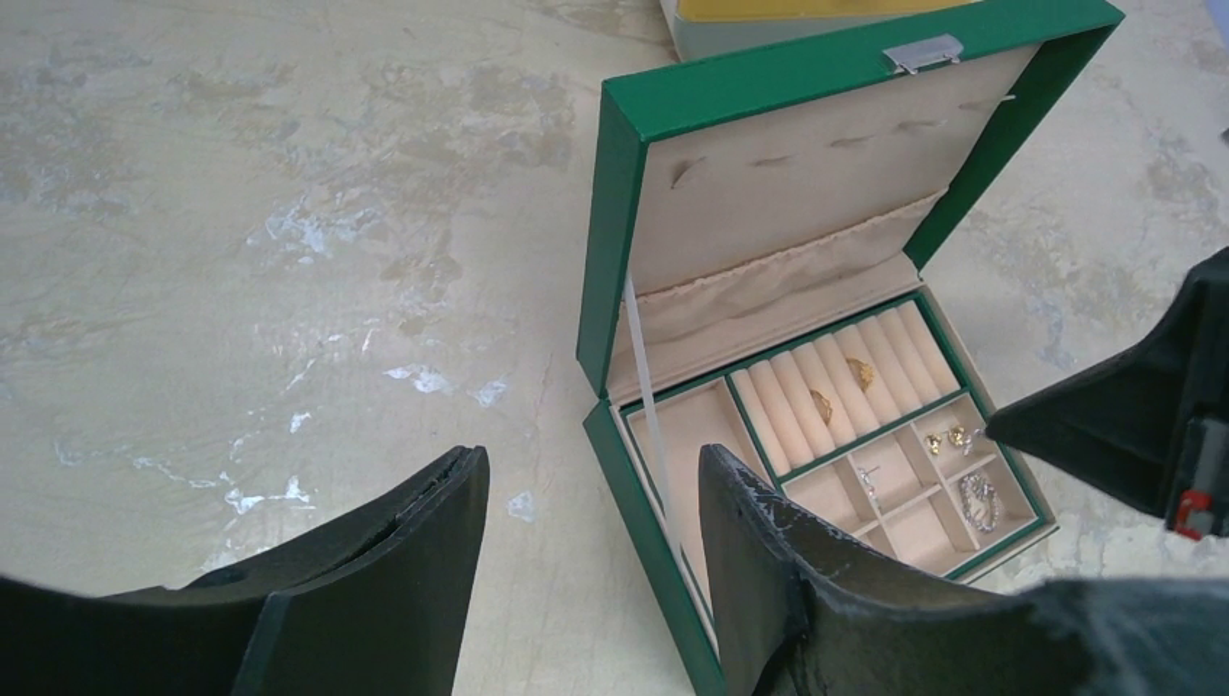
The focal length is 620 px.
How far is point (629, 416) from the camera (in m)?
0.326
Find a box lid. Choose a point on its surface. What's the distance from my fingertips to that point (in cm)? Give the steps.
Where the fingertips would meet: pixel (591, 459), depth ~ 14.8 cm
Box lid: pixel (783, 148), depth ~ 25.0 cm
Forward = object depth - fingertip depth = 25.0 - 14.8 = 10.2 cm
Right of the fingertips ~ 7.2 cm
Down from the fingertips ~ -10.7 cm
Straight-line distance = sqrt(forward**2 + right**2 + down**2) = sqrt(10.2**2 + 7.2**2 + (-10.7)**2) = 16.4 cm
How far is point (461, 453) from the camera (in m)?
0.133
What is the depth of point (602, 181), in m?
0.220
